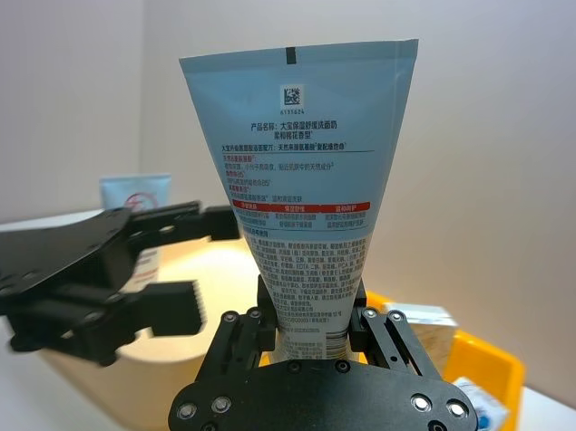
ok so pixel (440, 244) and pixel (252, 144), which one is further away from the camera in this shot
pixel (440, 244)
For this image, is pixel (203, 251) less than 1000mm away from the camera? True or false?
true
How far from the camera would you say pixel (90, 378) is? In mm, please. No need to be exact.
309mm
